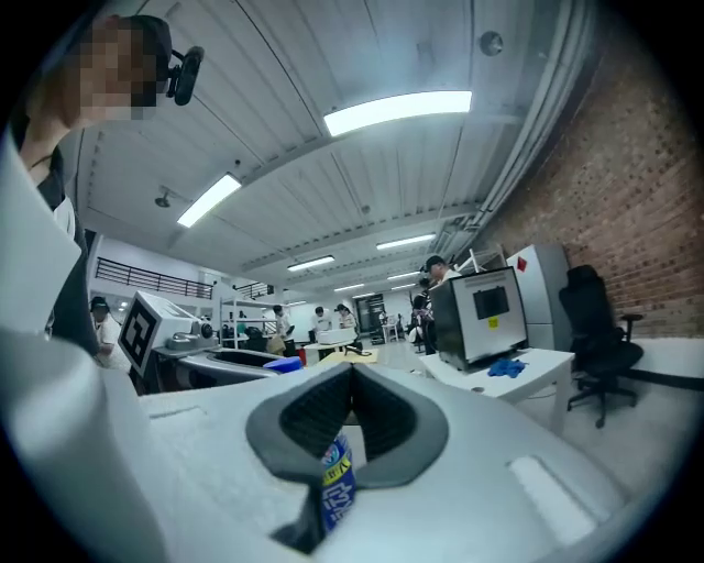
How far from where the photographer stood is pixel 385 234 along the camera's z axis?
3.519m

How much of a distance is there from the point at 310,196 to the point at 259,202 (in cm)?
76.6

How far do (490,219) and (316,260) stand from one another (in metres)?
3.732

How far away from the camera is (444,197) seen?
2.506 m

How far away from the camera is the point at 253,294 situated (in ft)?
15.948

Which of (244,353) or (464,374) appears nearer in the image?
(244,353)

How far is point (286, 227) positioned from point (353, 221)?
1231mm

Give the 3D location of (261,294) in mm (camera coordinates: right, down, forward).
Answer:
(-2886, 450, 4787)

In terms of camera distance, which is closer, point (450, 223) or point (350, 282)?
point (450, 223)

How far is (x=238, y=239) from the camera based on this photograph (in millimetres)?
2778

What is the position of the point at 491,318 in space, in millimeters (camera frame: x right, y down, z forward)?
(685, 192, 675)

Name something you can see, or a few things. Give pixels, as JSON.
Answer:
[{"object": "label scrap", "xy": [337, 484]}]

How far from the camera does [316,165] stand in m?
1.720

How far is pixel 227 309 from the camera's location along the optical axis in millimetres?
3229

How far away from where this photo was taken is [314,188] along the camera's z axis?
6.836 feet

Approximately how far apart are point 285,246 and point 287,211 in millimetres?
1176

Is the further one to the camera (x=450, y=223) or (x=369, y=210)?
(x=450, y=223)

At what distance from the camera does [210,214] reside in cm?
199.6
